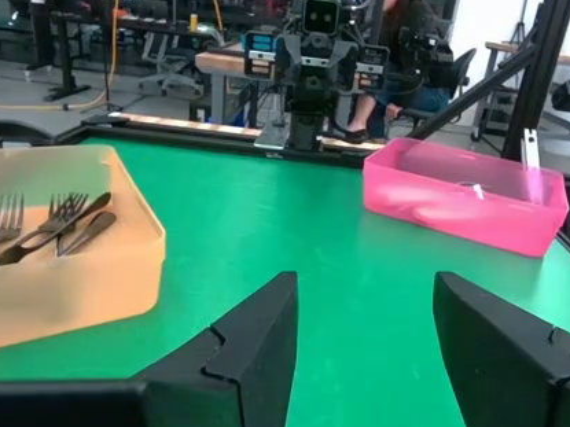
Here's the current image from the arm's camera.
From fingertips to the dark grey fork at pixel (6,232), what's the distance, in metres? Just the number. 0.444
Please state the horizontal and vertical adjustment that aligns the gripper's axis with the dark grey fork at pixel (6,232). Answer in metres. left 0.317, down 0.105
